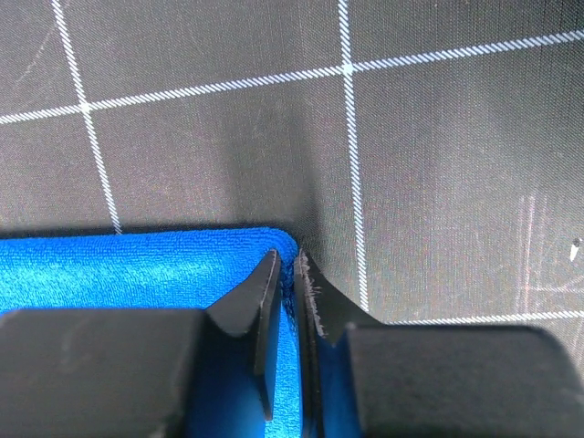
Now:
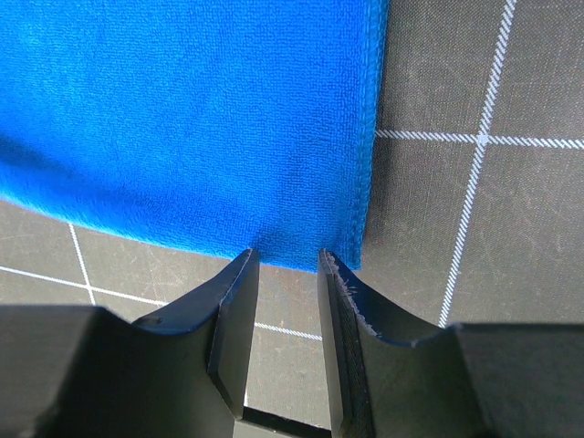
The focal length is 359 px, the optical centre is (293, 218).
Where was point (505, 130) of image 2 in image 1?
out of view
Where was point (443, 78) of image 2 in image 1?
out of view
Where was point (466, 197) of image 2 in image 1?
out of view
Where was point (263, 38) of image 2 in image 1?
out of view
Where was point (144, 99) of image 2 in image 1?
out of view
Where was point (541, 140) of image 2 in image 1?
out of view
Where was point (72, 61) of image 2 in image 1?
out of view
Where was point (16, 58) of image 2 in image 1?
out of view
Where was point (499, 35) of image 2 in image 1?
out of view
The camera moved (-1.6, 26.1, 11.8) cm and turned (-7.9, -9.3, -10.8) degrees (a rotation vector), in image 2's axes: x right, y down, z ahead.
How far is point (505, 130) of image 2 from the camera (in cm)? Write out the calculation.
Match in image 1: out of view, so can't triangulate
Depth by eye ≈ 12.4 cm
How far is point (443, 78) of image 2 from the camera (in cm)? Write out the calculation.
Match in image 1: out of view, so can't triangulate
Depth by eye ≈ 12.4 cm
